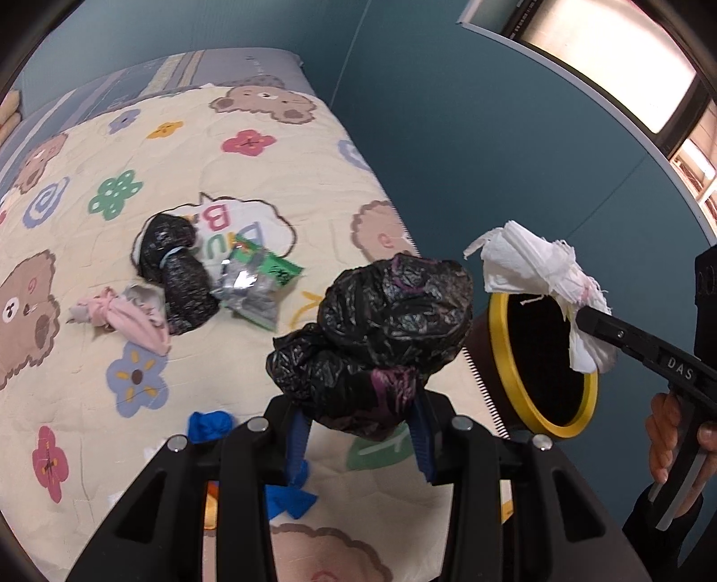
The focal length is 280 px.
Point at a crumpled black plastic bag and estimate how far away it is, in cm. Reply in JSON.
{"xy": [381, 340], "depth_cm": 8.6}
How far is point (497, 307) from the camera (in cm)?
31.3
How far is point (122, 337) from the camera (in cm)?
20.1
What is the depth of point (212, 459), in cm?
6.4
